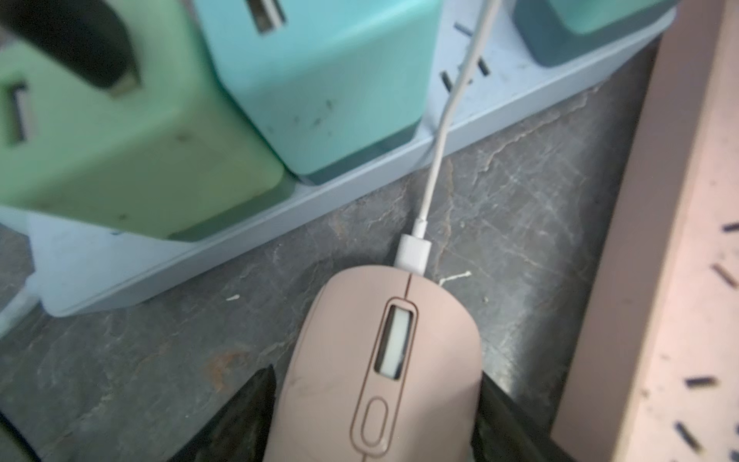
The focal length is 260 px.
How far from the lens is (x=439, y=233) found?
0.353 feet

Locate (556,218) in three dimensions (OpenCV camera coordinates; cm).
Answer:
(7.6, -0.5, 10.5)

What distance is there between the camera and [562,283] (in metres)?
0.101

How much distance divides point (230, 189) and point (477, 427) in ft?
0.318

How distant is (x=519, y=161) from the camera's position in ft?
0.359

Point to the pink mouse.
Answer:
[335, 360]

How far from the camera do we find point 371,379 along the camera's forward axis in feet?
0.227

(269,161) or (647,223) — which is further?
(647,223)

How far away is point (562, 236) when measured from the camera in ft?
0.341

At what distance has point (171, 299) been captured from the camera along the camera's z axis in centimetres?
11.2

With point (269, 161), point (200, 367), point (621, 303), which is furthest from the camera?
point (200, 367)

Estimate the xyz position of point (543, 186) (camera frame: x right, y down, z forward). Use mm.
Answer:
(73, -18, 107)

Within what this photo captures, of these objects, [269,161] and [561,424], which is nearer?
[269,161]

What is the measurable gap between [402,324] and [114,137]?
0.234 ft

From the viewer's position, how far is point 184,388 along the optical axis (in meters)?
0.106

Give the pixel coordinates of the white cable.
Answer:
[439,139]

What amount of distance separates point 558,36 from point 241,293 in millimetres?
137

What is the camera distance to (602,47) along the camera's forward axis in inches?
3.29

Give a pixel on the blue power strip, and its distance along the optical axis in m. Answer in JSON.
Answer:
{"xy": [160, 264], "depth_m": 0.084}

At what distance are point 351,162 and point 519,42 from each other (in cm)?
6.9
